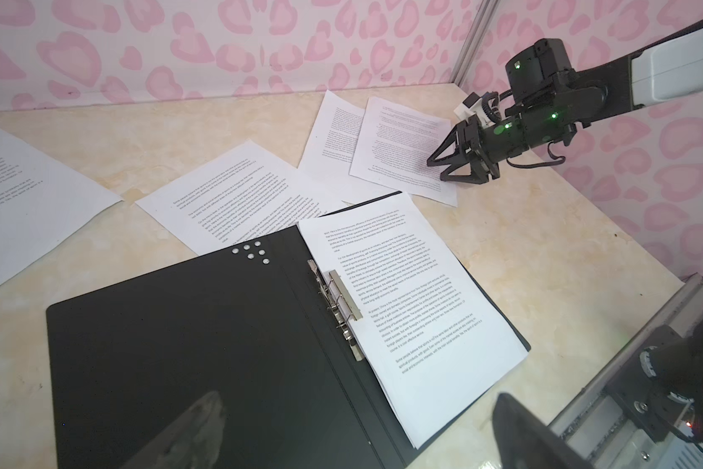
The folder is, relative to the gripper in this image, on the left.
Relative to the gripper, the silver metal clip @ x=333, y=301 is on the left.
